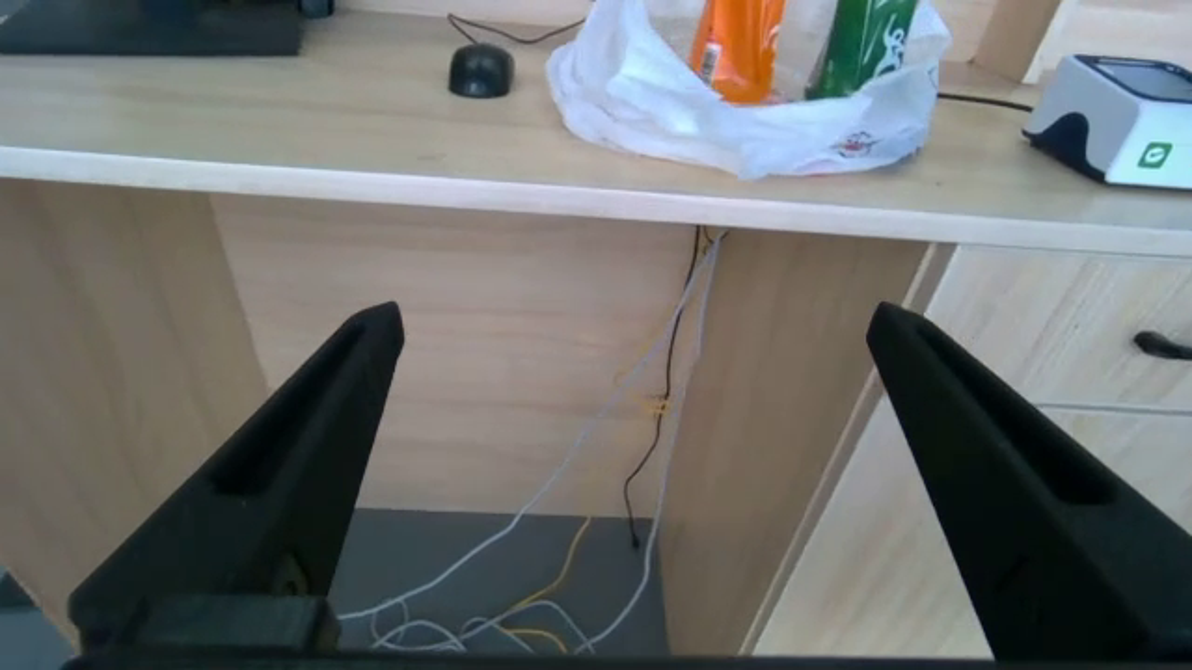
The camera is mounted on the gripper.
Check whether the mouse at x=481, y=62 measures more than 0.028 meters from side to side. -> Yes
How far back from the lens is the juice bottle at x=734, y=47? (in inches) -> Around 18 inches.
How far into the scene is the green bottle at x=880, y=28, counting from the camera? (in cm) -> Around 44 centimeters.
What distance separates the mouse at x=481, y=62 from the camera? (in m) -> About 0.49 meters.
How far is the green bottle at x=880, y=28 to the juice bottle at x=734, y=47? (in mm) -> ~104 millimeters
